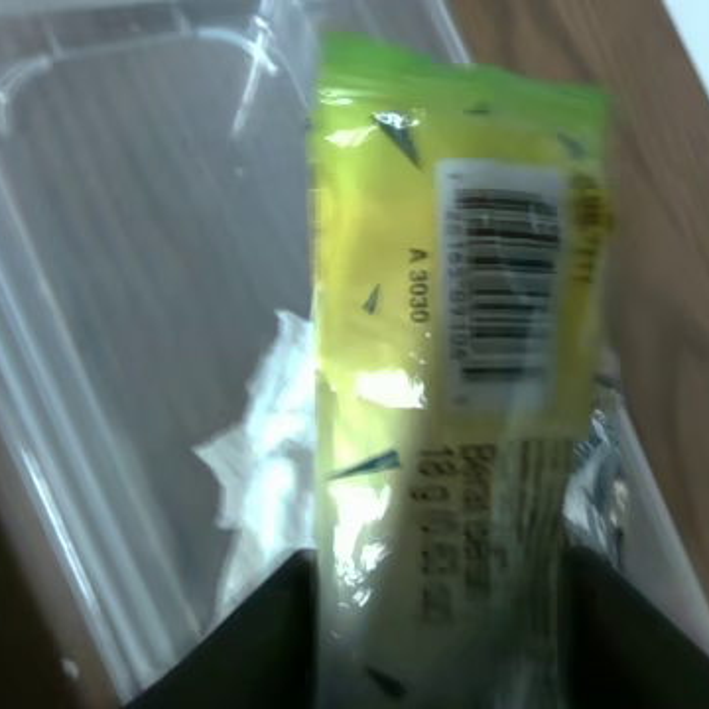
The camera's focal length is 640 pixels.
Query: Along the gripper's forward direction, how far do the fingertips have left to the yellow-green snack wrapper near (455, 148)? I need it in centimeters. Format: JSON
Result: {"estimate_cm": 1.1}
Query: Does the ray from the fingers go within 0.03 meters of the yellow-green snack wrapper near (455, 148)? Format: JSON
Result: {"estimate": false}
